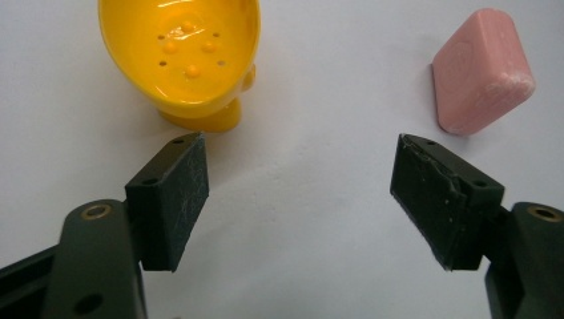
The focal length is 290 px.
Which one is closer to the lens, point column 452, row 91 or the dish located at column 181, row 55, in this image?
dish located at column 181, row 55

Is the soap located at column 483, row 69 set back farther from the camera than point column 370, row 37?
no

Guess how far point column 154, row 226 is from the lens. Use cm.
7.5

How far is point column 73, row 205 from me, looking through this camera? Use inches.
5.5

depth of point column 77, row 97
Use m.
0.167

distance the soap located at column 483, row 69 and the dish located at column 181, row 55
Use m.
0.181

